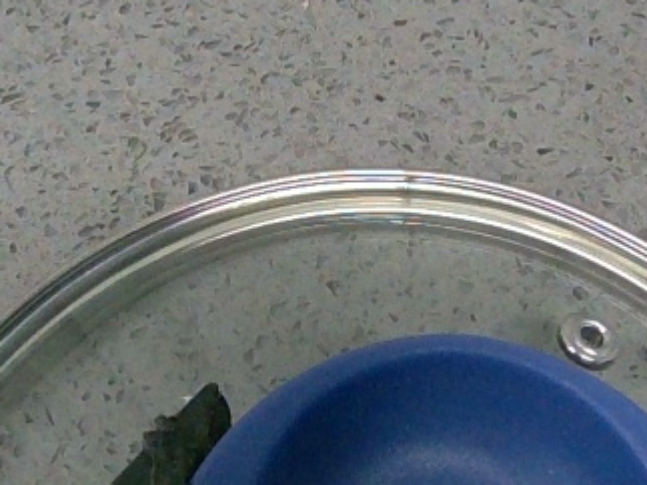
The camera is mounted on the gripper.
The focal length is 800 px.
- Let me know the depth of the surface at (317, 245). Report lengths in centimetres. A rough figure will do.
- Roughly 15 centimetres.
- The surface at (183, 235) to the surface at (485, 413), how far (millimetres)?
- 78 millimetres
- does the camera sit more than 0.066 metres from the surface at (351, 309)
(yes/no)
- yes
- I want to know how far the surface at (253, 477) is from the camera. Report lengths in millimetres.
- Estimated at 77 millimetres.
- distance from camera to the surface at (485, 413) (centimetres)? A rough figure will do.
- The camera is 8 centimetres from the surface at (485, 413).
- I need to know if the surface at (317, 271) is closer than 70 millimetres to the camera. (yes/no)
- no
